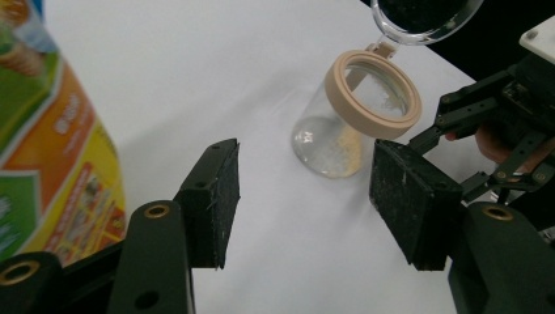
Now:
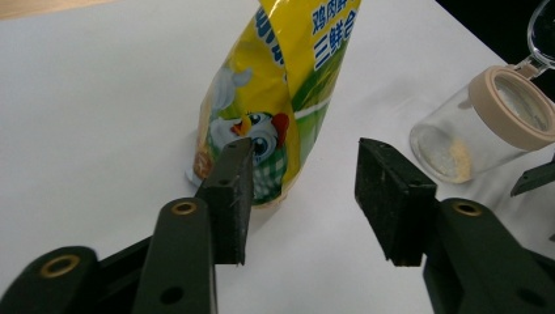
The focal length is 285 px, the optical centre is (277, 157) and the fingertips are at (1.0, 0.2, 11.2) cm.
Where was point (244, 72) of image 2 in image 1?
out of view
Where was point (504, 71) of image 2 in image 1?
[358, 55]
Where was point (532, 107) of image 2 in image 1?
[396, 87]
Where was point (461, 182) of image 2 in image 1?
[350, 174]
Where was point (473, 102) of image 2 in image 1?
[328, 97]
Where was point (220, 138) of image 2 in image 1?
out of view
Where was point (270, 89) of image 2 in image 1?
out of view
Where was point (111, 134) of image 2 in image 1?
out of view
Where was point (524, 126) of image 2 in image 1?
[376, 118]
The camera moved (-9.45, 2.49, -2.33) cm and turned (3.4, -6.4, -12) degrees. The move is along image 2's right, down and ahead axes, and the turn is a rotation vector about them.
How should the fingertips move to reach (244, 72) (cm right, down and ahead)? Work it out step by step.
Match in image 1: out of view, so can't triangulate
Depth by eye ≈ 13.4 cm
Right of the camera = (x - centre x) × depth / focal length = (244 - 277) × 13.4 / 285 = -1.6 cm
Down from the camera = (y - centre y) × depth / focal length = (72 - 157) × 13.4 / 285 = -4.0 cm
From the fingertips = (right, down, depth) - fingertips = (-1.6, -4.0, 13.4) - (1.0, 0.2, 11.2) = (-2.6, -4.2, 2.2) cm
Between the fingers? no
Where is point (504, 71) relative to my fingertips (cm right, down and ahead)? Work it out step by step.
Match in image 1: (358, 55)
Lens distortion: small
Corrected for the turn = (358, 55) rotated by (-3.4, 6.4, 12) degrees = (410, 92)
Disparity in x = 410 - 504 = -94 px
Pixels from centre = 410 - 277 = 133 px
Depth = (focal length × move right - pixels from centre × move ahead) / disparity = (285 × (-9.45) - 133 × (-2.33)) / (-94) = (-2693.25 - (-309.89)) / (-94) = -2383.36 / (-94) = 25.4 cm
Right of the camera ≈ 20.5 cm
Down from the camera ≈ -7.7 cm
From the fingertips = (right, down, depth) - fingertips = (20.5, -7.7, 25.4) - (1.0, 0.2, 11.2) = (19.5, -7.9, 14.2) cm
Between the fingers? no
